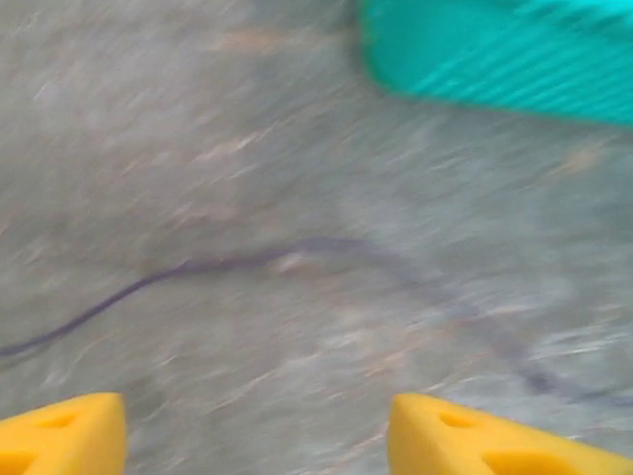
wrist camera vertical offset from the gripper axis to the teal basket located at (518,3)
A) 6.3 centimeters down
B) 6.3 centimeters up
B

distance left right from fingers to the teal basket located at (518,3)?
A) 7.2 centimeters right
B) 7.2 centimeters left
A

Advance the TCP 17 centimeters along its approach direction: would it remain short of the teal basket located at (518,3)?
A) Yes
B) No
B

